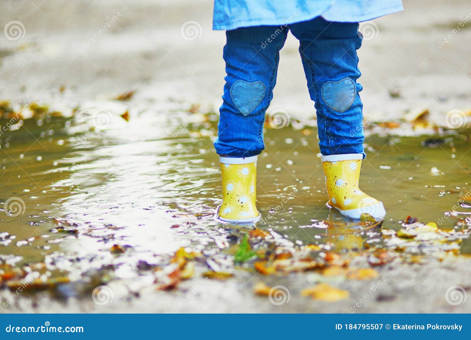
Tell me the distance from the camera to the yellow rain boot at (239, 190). 1.74 m
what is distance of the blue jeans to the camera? 1.73 m
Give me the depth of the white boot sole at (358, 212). 1.74 m
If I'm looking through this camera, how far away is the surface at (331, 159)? 1.78 m
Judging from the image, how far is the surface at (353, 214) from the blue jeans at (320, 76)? 0.33 m
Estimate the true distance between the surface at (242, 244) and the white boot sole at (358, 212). 0.32 m
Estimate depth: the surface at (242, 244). 1.59 m
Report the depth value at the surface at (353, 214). 1.75 m
